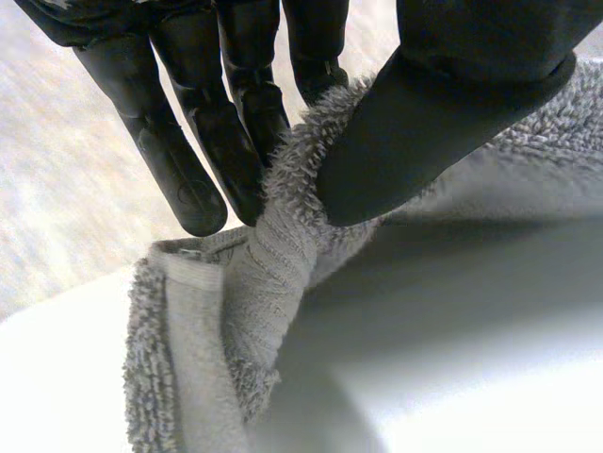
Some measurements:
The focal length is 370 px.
### Distance of point (x=90, y=366) from the lens?
~380 mm

### Between point (x=6, y=241) and point (x=368, y=41), what's closest to the camera?
point (x=6, y=241)

### what depth is point (x=148, y=220) at
~607 mm

### What distance is there between point (x=65, y=148) and point (x=90, y=366)?
~344 mm

### How far away does point (x=95, y=117) sit from the point where this was shot?
~557 mm

### What depth does the camera see point (x=93, y=100) at?
~553 mm

### Checking: how far is point (x=93, y=100) from point (x=148, y=220)?
~197 mm

